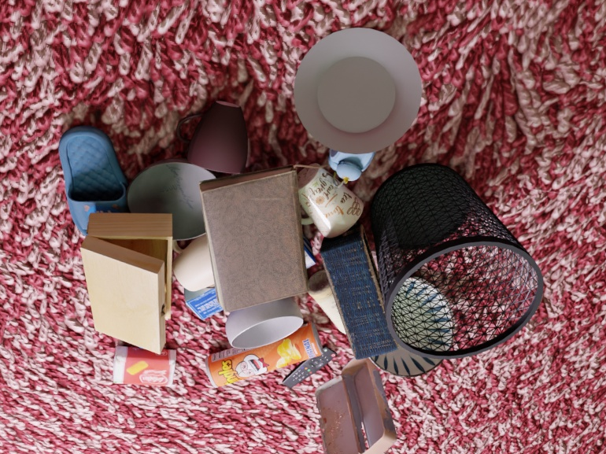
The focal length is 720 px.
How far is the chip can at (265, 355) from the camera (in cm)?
133.4
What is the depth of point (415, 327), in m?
1.25
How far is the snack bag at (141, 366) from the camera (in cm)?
134.8
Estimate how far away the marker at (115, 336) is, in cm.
129.8
